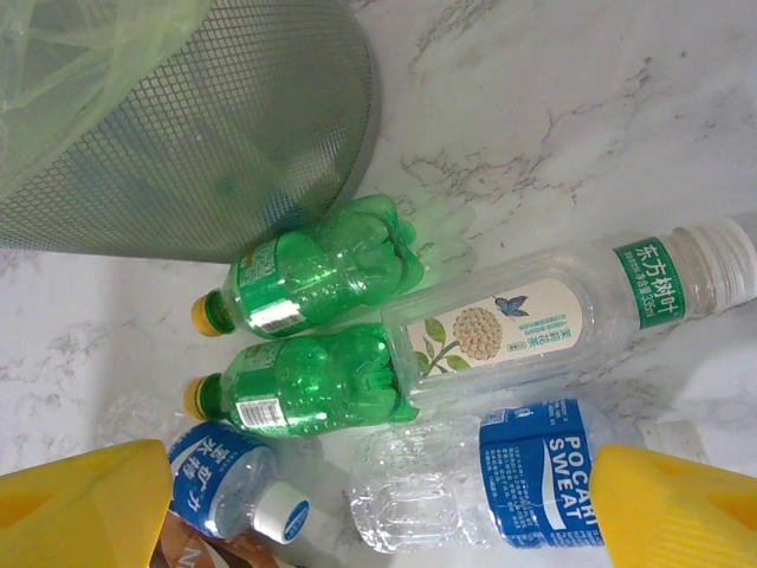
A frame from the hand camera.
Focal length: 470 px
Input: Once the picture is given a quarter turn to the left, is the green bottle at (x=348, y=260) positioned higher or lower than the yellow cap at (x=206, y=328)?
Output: higher
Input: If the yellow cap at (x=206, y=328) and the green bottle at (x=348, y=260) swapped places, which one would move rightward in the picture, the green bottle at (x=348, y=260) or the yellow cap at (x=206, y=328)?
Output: the yellow cap
